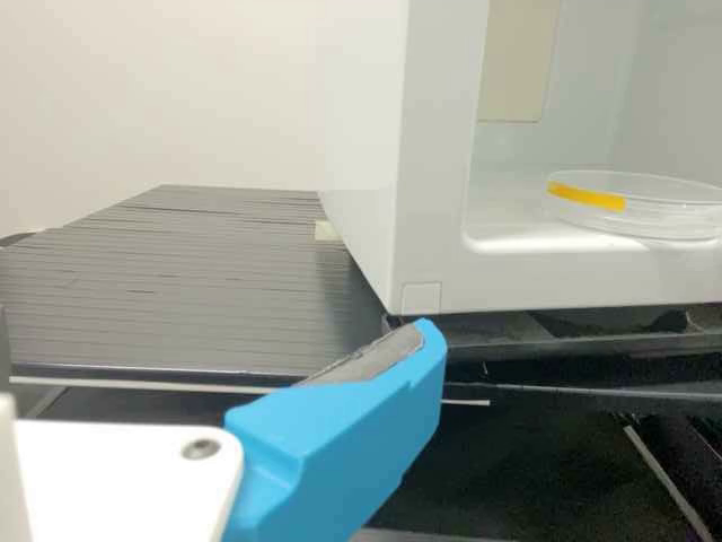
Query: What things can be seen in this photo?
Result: There is a white box-like unit with an open front, a clear round dish, a dark ridged surface and a blue and white gripper.
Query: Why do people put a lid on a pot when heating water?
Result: A lid keeps the heat in, so the water boils sooner.
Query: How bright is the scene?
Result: Fairly bright, with soft indoor light.
Query: Along the viewing direction, how far away is the dish near (639, 206)? Give it in cm.
Result: The dish near (639, 206) sits about 23.4 centimeters away.
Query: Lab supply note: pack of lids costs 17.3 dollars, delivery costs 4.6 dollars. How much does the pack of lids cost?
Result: The pack of lids costs 17.3 dollars.
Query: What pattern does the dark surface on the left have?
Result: It has many thin parallel lines running across it.
Query: Along the viewing direction, how far away is pixel (434, 298)? Give it in cm.
Result: I'd estimate 23.6 centimeters.
